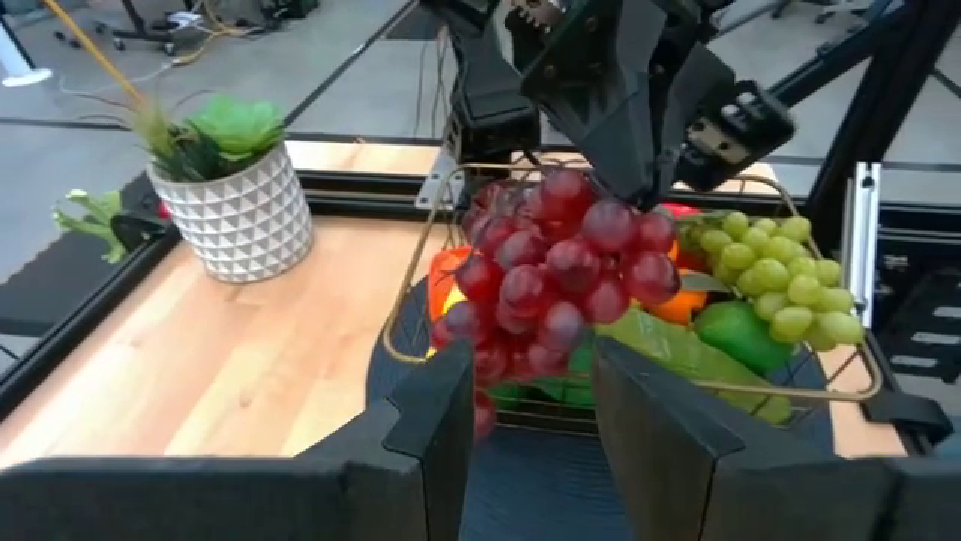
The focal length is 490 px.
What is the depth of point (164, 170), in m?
0.453
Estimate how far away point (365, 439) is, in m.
0.061
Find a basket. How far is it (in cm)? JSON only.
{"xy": [835, 376], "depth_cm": 39.5}
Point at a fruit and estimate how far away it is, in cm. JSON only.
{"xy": [652, 280], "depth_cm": 16.7}
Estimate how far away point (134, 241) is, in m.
0.577
